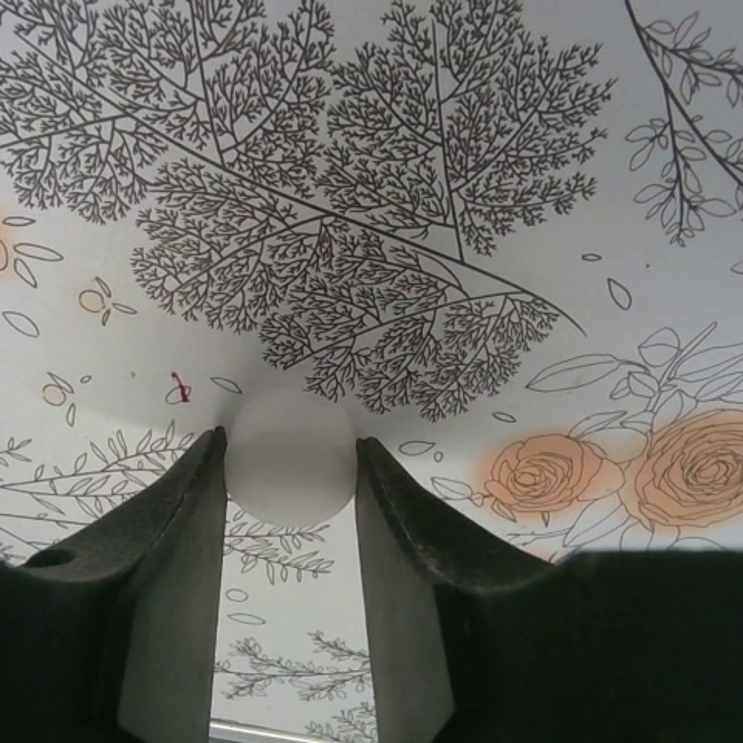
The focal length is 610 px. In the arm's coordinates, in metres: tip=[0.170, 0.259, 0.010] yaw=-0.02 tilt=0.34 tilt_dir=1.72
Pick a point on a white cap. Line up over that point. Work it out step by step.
White cap: pixel (287, 448)
Where the gripper would land: (293, 447)
Error right in the picture ≈ 0.000 m
Error up in the picture ≈ 0.008 m
Picture right, in the arm's axes = (cos(yaw), sin(yaw)) = (cos(-0.02), sin(-0.02)) = (1.000, -0.020)
Picture up, in the arm's axes = (-sin(yaw), cos(yaw)) = (0.020, 1.000)
Move = error right × picture right + error up × picture up = 0.000 × (1.000, -0.020) + 0.008 × (0.020, 1.000) = (0.000, 0.008) m
New position = tip + move = (0.170, 0.259) + (0.000, 0.008) = (0.170, 0.267) m
Length of the move = √(0.000² + 0.008²) = 0.008 m
Lined up before moving (within 0.02 m)? 0.008 < 0.02, so yes
